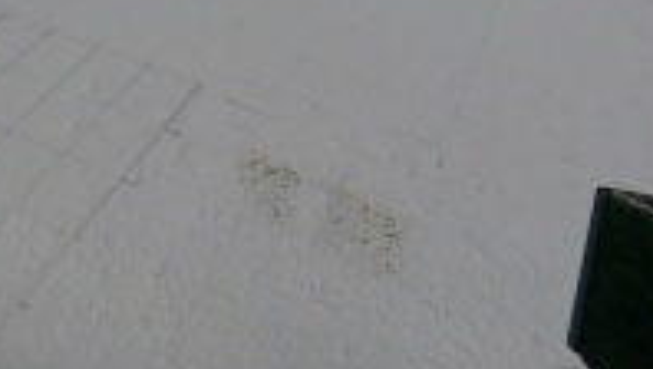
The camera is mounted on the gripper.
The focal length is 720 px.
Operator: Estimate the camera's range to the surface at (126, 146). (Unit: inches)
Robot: approximately 7.9 inches
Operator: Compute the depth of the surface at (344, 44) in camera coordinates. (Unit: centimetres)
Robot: approximately 25.3 centimetres
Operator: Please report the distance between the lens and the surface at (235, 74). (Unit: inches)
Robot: approximately 9.2 inches
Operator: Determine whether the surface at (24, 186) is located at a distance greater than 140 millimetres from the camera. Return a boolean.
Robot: true
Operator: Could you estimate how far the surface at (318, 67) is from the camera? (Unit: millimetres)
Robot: approximately 242 millimetres
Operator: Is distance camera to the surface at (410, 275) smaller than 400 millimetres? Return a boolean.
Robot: true
